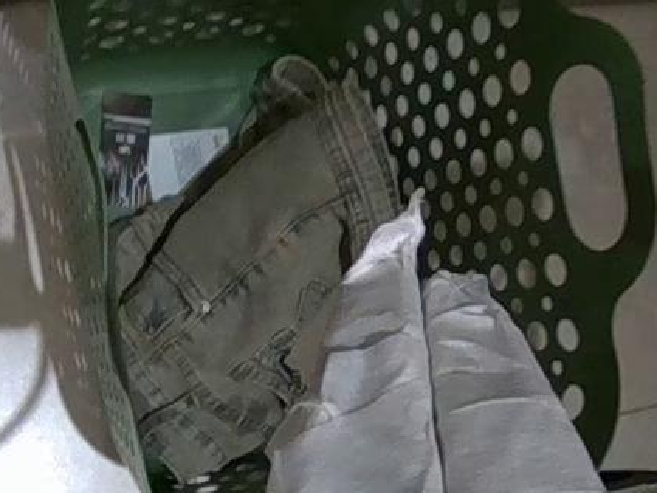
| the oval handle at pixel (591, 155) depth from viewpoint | 0.943 metres. |
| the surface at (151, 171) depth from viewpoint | 0.787 metres. |
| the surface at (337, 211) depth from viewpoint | 0.672 metres. |
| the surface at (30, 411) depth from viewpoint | 0.731 metres. |
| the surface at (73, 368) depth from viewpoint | 0.750 metres. |
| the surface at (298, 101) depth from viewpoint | 0.789 metres. |
